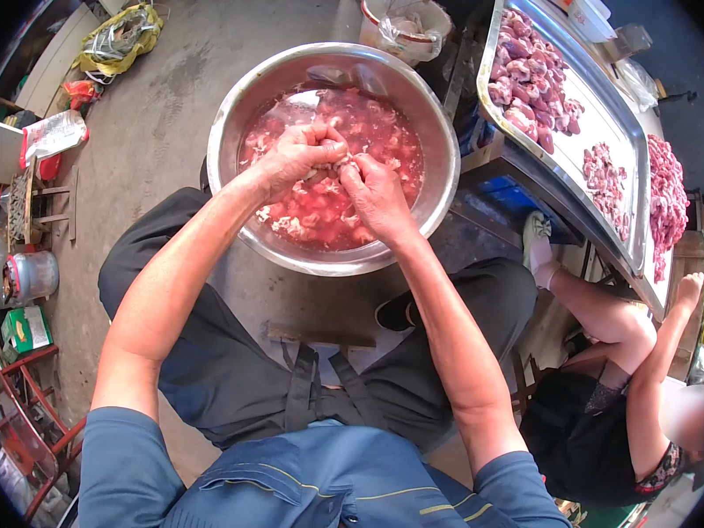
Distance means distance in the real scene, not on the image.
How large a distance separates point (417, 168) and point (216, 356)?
0.431 metres

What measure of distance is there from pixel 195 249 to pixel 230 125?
228 mm

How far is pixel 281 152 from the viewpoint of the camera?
26.5 cm

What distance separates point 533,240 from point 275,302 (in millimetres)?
742

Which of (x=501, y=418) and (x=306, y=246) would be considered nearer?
(x=501, y=418)

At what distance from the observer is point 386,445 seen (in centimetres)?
26.4

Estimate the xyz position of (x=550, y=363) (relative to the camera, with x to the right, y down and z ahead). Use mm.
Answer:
(871, 429, 889)

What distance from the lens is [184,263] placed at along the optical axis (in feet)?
0.743

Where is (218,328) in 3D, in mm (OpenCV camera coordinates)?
(-177, 84, 319)

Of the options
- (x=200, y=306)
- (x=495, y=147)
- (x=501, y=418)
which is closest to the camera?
(x=501, y=418)

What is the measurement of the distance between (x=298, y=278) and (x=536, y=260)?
26.39 inches

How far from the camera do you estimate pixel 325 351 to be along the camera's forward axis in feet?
2.225

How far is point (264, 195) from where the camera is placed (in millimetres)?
281

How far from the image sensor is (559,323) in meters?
0.875

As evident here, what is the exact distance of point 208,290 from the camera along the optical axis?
1.099 feet

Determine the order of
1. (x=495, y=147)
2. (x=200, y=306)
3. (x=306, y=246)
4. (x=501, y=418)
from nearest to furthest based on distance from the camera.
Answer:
(x=501, y=418) → (x=495, y=147) → (x=200, y=306) → (x=306, y=246)

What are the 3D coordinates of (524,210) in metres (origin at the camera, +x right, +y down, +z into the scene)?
(0.550, -0.175, 0.727)

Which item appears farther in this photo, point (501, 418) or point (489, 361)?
point (489, 361)

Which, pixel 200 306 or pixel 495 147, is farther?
pixel 200 306

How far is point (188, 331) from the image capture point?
285 mm

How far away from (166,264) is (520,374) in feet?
3.466

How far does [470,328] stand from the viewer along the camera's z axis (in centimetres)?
28.0

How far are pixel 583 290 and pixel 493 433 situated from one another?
0.518 m
